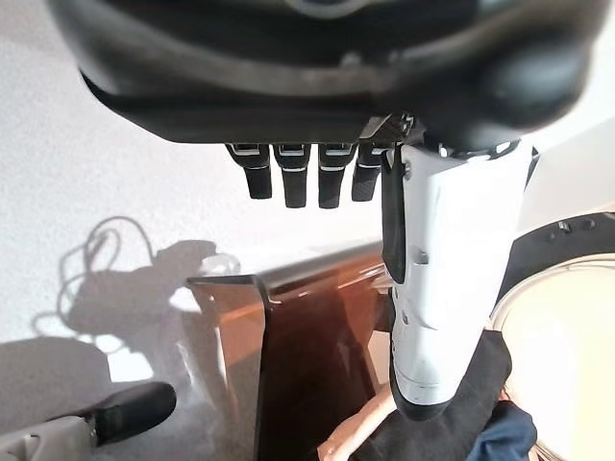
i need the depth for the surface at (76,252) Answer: 51.6 centimeters.
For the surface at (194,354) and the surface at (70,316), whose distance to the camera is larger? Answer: The surface at (194,354).
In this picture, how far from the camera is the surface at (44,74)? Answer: 54.9 centimeters.
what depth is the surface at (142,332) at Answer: 54.0 centimeters.
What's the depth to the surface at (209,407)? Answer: 56.8 centimeters.
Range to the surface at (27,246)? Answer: 48.6 centimeters.
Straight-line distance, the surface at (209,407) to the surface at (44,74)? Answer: 66.8 centimeters.
